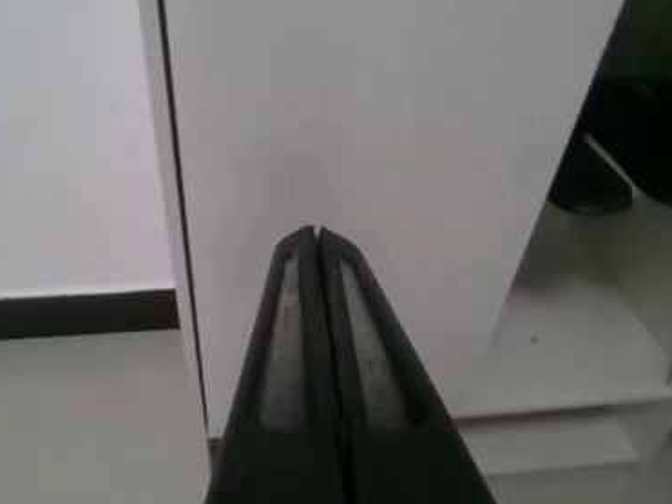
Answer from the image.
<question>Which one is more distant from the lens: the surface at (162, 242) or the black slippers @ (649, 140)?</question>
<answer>surface at (162, 242)</answer>
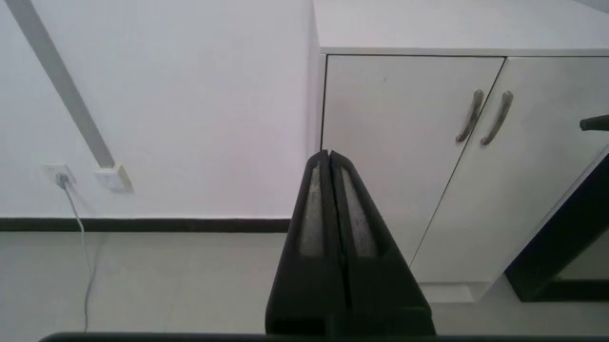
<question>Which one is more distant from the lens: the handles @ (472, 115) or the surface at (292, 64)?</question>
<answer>surface at (292, 64)</answer>
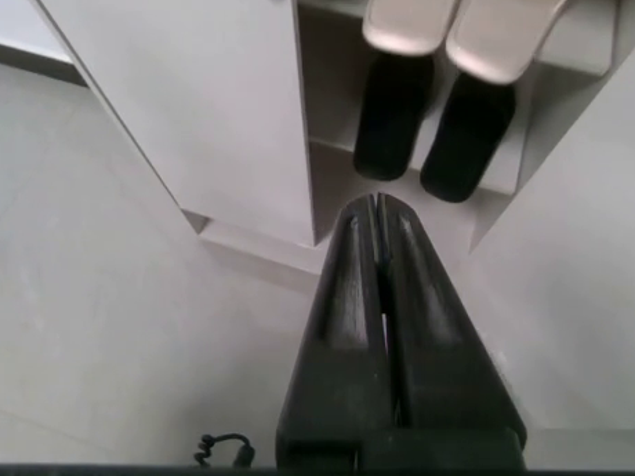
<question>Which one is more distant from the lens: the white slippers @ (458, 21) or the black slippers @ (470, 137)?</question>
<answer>black slippers</answer>
